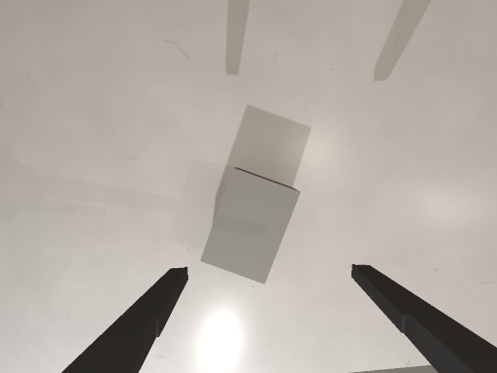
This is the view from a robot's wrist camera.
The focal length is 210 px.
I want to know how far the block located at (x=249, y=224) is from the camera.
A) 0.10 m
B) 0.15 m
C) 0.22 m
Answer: B)
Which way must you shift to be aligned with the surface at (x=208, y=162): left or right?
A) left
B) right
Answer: A)
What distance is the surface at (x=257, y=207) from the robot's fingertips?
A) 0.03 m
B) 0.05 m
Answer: B)
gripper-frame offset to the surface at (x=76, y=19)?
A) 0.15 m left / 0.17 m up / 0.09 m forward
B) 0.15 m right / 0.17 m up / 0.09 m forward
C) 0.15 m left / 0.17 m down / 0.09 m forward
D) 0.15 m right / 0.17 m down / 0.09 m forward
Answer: A)
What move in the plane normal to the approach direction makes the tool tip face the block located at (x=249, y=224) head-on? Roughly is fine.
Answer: 0.01 m left / 0.01 m up.
